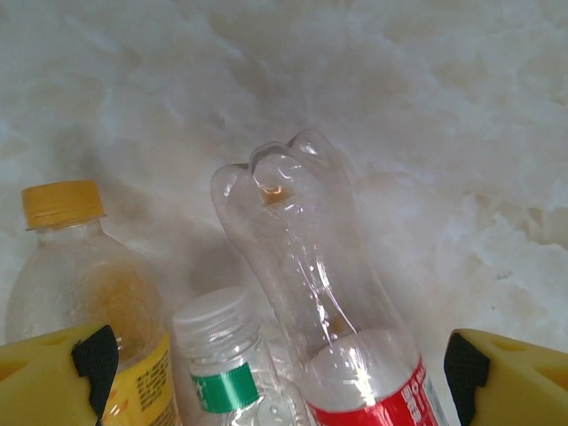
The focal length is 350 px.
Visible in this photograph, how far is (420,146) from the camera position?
20.2cm

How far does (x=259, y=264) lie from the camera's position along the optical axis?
0.653 feet

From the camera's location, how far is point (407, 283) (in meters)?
0.208

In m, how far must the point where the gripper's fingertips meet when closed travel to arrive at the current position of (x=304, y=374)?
0.093

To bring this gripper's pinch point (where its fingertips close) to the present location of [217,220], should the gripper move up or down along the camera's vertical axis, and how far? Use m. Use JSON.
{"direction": "up", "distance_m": 0.032}

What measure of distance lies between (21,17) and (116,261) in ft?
0.450

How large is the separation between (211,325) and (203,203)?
0.069 m

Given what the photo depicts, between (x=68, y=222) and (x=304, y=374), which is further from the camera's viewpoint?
(x=304, y=374)

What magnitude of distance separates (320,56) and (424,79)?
0.062 m

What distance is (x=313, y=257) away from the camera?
0.662 ft

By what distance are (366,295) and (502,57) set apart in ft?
0.528

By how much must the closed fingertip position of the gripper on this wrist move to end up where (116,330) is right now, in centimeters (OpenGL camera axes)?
(-6.8, -1.3, -5.0)

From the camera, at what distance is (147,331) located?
0.156m

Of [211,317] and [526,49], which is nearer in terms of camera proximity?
[211,317]

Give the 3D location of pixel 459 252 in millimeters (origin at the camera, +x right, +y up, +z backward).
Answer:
(110, -22, -210)

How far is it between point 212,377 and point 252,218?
0.083 m

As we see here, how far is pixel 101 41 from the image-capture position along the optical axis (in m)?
0.182

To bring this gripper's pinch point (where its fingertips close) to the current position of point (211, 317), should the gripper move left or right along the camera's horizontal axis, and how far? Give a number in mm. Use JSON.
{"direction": "left", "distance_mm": 30}

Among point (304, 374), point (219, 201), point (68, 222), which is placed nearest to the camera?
point (68, 222)

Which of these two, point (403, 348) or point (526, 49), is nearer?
point (403, 348)

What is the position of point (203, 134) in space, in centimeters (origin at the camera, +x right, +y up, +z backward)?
(-4.1, 4.5, -19.1)

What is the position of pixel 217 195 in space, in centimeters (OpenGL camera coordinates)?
(-3.3, 1.1, -19.3)

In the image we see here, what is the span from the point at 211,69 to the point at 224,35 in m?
0.019

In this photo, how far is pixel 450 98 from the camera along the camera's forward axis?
20.2 centimetres

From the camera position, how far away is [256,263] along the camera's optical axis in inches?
7.83

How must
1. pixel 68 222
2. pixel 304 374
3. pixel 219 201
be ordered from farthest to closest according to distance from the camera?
pixel 219 201 → pixel 304 374 → pixel 68 222

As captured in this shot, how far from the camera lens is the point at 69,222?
149 millimetres
